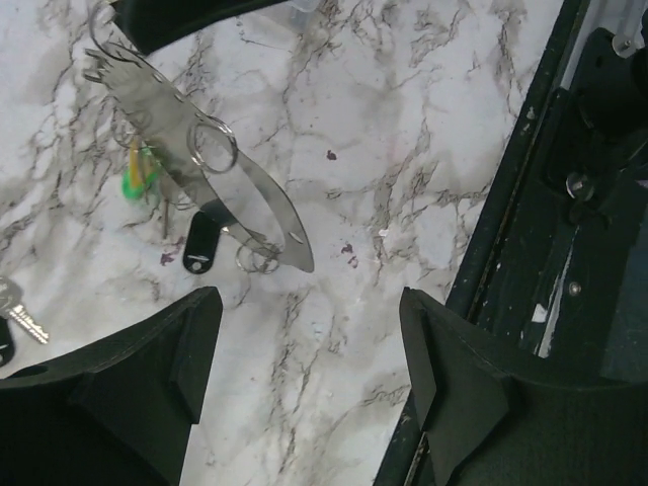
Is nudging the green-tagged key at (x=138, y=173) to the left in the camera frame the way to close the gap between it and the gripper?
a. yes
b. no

b

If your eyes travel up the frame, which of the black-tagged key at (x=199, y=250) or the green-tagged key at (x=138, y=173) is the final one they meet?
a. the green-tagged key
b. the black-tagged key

a

